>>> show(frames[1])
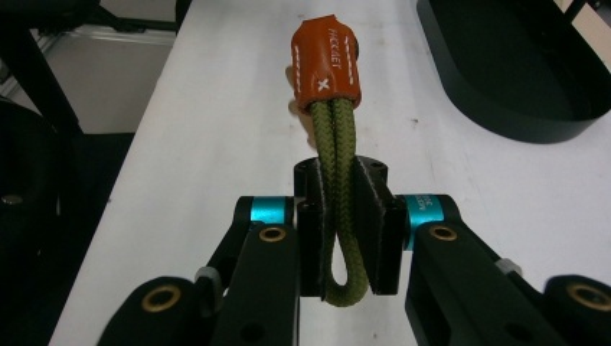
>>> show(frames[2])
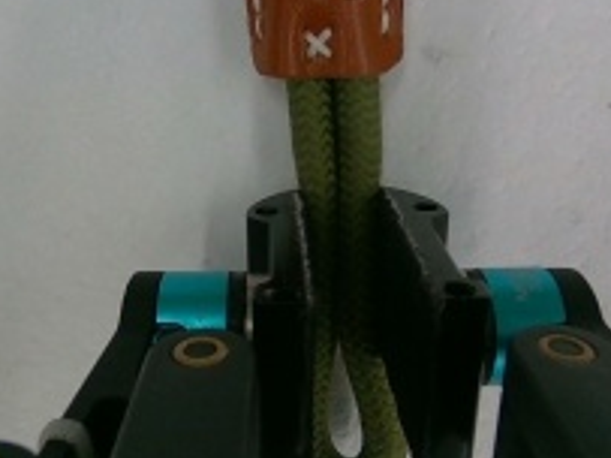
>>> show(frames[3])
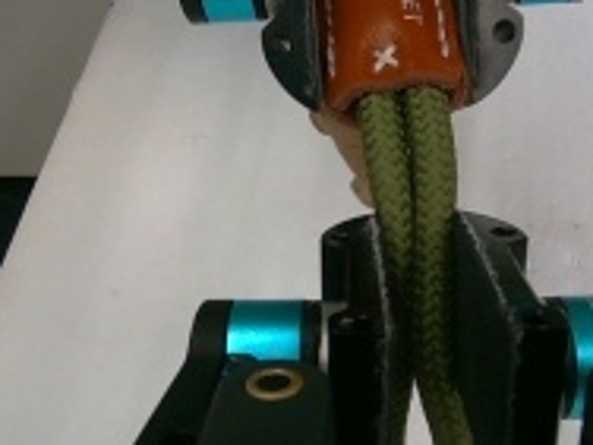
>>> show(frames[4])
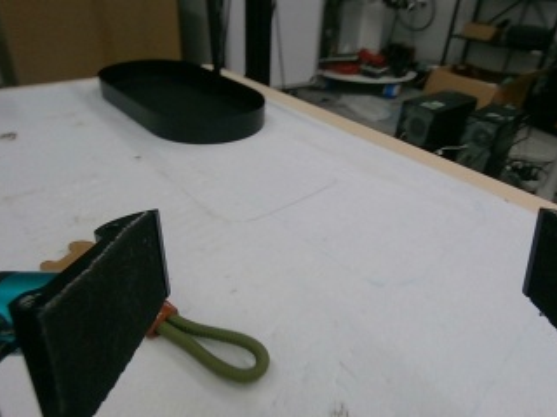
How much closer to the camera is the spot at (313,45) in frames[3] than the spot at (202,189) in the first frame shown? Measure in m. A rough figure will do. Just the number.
0.15
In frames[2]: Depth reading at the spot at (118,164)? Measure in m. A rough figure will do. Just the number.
0.10
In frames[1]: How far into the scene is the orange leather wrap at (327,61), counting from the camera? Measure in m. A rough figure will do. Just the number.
0.09
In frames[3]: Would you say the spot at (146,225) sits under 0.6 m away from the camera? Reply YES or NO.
YES
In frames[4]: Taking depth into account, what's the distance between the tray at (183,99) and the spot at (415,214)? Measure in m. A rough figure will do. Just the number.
0.39
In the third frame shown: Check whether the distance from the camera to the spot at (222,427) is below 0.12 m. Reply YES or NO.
YES
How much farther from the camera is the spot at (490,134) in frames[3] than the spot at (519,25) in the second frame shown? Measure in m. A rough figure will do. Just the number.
0.17
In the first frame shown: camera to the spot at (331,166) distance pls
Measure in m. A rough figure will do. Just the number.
0.09
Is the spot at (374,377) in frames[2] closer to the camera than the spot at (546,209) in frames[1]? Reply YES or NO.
YES
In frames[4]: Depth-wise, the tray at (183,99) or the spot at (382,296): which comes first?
spot at (382,296)
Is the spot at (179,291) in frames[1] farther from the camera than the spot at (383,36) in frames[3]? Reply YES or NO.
NO
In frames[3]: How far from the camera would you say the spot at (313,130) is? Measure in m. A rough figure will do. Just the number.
0.28
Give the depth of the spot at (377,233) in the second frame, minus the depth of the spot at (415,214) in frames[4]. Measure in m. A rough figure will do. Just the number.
-0.24
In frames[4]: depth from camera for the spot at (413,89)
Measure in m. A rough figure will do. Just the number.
2.94
